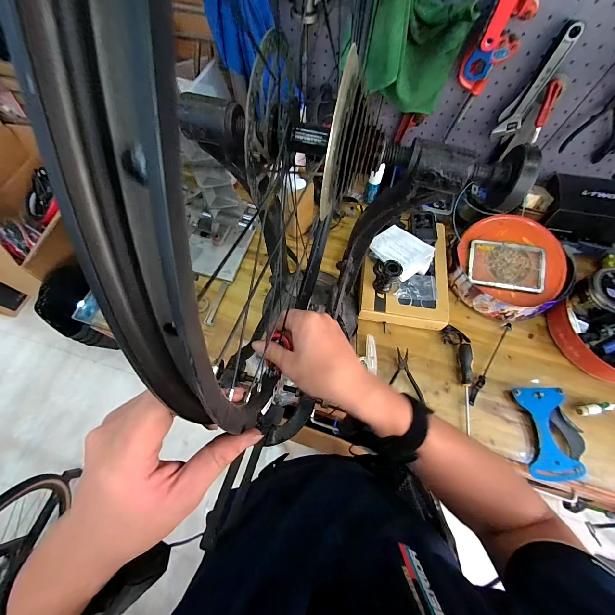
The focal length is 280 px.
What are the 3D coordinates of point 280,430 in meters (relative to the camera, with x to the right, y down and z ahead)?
(-0.031, 0.142, 0.327)

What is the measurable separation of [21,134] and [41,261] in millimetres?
744

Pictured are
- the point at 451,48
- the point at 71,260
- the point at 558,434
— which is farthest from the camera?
the point at 71,260

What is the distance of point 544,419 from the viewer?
667 mm

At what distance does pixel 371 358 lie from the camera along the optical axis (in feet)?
2.321

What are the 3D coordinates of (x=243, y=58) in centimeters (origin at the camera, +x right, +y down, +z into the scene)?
(-16.3, -63.2, 71.8)

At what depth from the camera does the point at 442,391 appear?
0.696 m

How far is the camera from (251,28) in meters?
0.668

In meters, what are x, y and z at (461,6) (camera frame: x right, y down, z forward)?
(0.294, -0.573, 0.539)

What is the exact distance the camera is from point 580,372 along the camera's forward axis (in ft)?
2.388

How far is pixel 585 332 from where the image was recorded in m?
0.756

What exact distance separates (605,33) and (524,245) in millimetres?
427

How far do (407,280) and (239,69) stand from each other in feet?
2.317

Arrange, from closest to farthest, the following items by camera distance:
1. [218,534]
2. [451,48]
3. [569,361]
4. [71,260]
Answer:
[218,534]
[451,48]
[569,361]
[71,260]

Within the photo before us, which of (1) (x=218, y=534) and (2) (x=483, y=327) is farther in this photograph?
(2) (x=483, y=327)

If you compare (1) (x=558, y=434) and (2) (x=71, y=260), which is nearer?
(1) (x=558, y=434)

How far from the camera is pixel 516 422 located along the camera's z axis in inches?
26.60

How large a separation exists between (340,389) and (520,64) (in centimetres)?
83.5

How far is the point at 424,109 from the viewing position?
28.19 inches

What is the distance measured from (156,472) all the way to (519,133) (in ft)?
3.171

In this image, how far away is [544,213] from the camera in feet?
2.653

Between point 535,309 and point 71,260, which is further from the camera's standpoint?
point 71,260

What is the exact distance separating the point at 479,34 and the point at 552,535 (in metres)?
0.832
